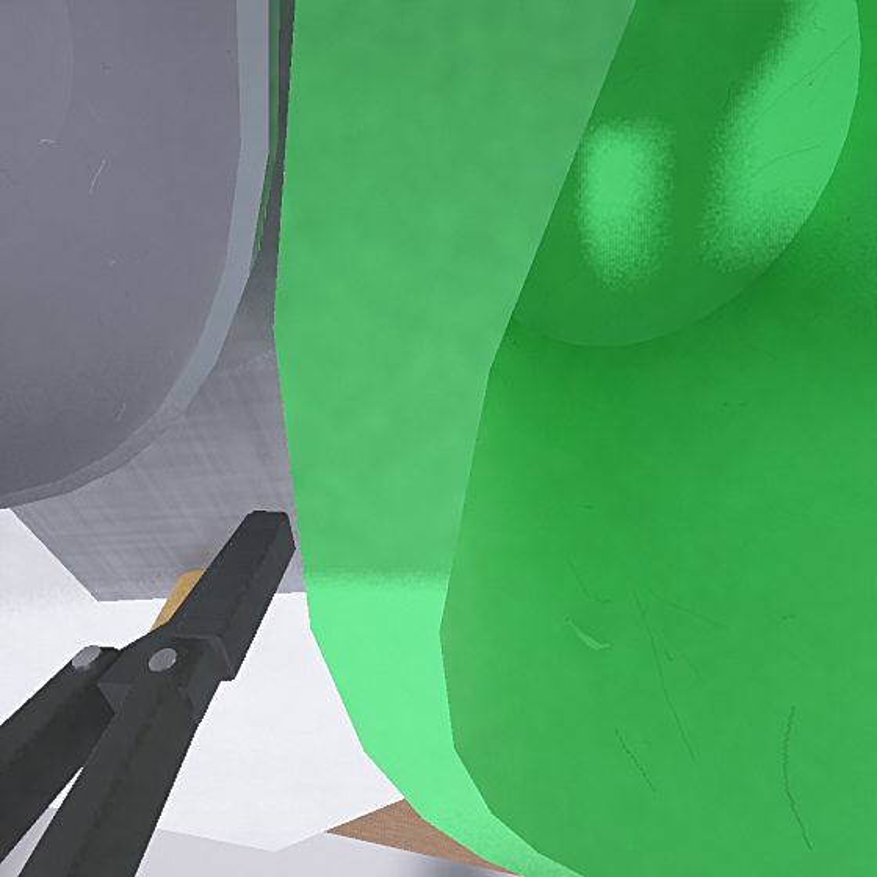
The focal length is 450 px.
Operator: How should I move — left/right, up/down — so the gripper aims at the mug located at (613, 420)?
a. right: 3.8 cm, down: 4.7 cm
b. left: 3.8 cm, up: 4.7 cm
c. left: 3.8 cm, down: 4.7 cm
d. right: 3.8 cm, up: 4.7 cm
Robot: d.
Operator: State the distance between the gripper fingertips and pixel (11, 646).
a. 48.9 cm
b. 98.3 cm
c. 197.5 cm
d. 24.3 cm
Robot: d.
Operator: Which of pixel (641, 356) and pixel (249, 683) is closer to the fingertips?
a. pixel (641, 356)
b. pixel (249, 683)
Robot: a.
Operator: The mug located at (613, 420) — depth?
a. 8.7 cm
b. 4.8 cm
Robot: a.
